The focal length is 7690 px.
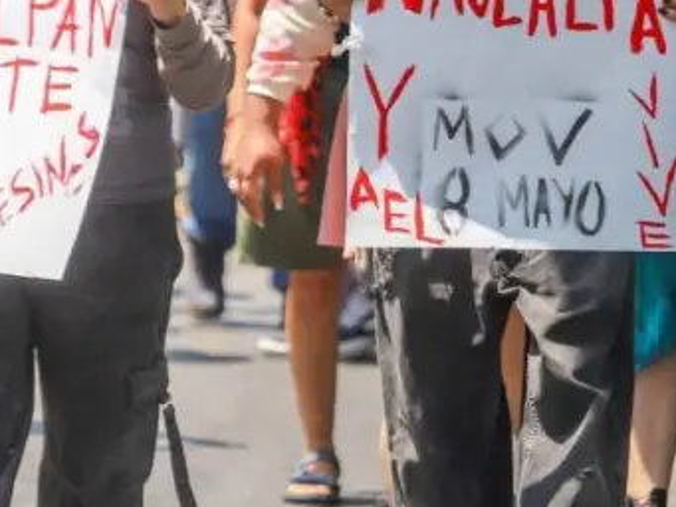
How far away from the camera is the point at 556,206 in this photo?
13155 millimetres

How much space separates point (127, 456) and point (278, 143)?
0.60m

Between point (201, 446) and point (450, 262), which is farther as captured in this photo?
point (201, 446)

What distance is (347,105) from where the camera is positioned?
13.5 metres

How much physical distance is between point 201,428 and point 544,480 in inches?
307

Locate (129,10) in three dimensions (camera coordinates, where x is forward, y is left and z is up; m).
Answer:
(13.13, 0.35, 0.41)

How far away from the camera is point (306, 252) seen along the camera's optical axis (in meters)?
18.1

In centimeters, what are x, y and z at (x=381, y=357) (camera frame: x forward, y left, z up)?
(1347, -8, -18)

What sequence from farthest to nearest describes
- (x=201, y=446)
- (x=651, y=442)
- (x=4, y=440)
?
(x=201, y=446) > (x=651, y=442) > (x=4, y=440)

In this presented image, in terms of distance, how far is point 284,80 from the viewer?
13292mm

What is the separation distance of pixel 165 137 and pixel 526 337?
5.15 ft

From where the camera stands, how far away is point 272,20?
1334 cm

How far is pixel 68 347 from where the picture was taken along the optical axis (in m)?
13.2

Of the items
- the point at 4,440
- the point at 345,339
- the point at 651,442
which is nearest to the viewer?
the point at 4,440

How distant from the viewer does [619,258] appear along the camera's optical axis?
13231mm

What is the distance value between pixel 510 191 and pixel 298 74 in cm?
45

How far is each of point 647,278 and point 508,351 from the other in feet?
1.29

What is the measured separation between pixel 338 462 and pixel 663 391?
2.85 m

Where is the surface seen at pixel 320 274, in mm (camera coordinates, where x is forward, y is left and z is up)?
(18396, 43, -50)

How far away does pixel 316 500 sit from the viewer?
18.4 metres

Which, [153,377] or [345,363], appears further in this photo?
[345,363]

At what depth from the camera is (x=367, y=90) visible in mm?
13352

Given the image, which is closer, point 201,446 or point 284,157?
point 284,157
